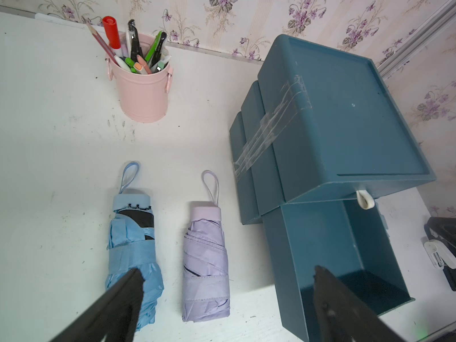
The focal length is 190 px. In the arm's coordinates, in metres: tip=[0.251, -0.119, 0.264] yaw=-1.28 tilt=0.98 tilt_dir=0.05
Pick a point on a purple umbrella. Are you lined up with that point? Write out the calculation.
Purple umbrella: pixel (206, 266)
Spot straight below the gripper: (179, 273)
Gap right in the image ≈ 0.035 m
Gap up in the image ≈ 0.008 m
Image right, in the arm's axes = (cos(yaw), sin(yaw)) = (cos(-1.28), sin(-1.28)) = (0.287, -0.958)
Image up, in the arm's axes = (-sin(yaw), cos(yaw)) = (0.958, 0.287)
Move = gap right * image right + gap up * image up = 0.035 * (0.287, -0.958) + 0.008 * (0.958, 0.287) = (0.018, -0.031) m
Target = tip + move = (0.251, -0.119) + (0.018, -0.031) = (0.269, -0.150) m
Length of the move = sqrt(0.018^2 + (-0.031)^2) = 0.036 m
Lined up (within 0.02 m)? 0.036 >= 0.02, so no
